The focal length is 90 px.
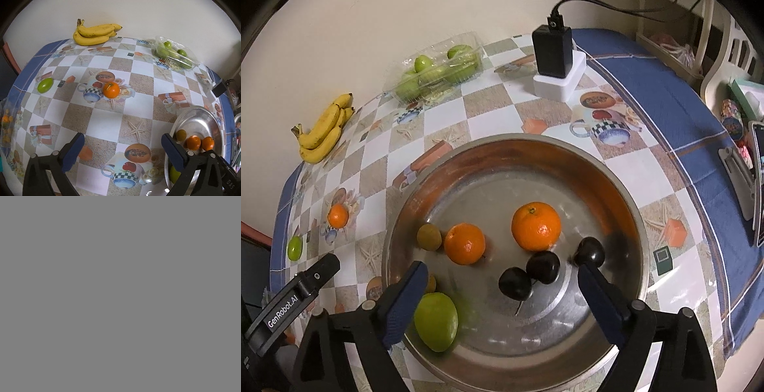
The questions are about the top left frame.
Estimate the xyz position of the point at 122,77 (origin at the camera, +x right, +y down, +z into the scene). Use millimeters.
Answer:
(1, -76, 241)

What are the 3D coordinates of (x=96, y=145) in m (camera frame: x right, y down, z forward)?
(-0.051, 0.078, 0.167)

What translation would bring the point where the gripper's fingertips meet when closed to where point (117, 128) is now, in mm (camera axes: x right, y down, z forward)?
(-10, 12, 54)

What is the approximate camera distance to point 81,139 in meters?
0.09

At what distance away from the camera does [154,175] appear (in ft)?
0.47

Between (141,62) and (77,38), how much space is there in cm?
29.7

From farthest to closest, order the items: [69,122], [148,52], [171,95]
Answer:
1. [148,52]
2. [171,95]
3. [69,122]

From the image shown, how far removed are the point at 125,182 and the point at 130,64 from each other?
30.5 cm

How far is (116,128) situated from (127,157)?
6.6cm

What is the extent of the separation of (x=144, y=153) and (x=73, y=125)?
160 mm

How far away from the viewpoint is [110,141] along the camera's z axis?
0.17 m

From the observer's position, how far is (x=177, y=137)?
16.9cm

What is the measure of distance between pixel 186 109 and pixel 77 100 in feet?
0.85

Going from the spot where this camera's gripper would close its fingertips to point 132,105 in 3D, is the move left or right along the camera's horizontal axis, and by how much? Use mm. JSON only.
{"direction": "right", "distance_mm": 22}

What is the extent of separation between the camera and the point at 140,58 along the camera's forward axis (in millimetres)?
283

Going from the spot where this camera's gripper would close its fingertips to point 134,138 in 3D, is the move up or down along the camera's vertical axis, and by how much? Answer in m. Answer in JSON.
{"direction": "down", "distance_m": 0.030}

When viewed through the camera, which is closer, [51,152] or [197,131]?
[51,152]

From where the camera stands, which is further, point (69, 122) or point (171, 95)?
point (171, 95)

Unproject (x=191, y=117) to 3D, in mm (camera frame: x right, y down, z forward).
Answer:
(180, 29, 190)

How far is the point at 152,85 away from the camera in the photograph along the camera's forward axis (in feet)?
0.77

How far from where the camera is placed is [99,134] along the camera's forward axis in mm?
177

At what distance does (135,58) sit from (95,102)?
0.20 m

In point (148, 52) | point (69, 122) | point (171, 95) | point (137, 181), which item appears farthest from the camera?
point (148, 52)

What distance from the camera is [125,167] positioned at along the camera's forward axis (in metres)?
0.15

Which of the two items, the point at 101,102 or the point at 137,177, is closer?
the point at 137,177

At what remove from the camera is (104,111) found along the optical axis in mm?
200

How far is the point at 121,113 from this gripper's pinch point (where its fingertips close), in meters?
0.07
